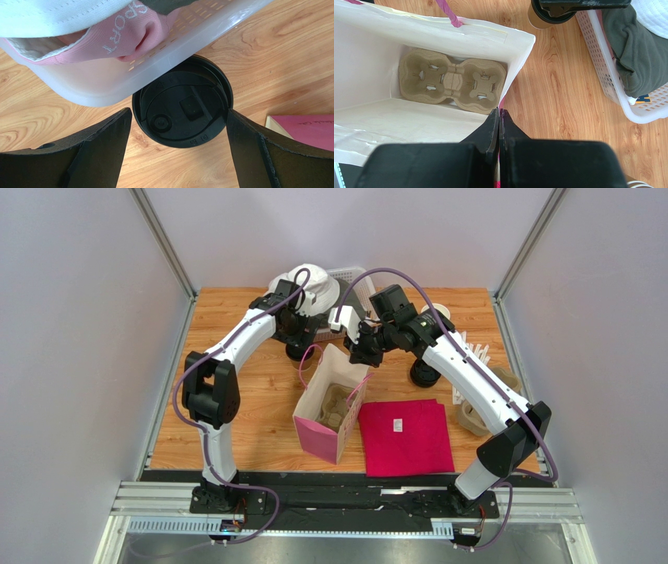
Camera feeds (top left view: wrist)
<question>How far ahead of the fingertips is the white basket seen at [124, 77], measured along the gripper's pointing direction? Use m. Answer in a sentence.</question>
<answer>Along the tool axis, the white basket seen at [124, 77] sits beyond the tool tip by 0.013 m.</answer>
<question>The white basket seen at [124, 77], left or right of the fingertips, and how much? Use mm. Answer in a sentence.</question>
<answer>Seen from the wrist camera, the white basket seen at [124, 77] is offset from the fingertips by 41 mm left.</answer>
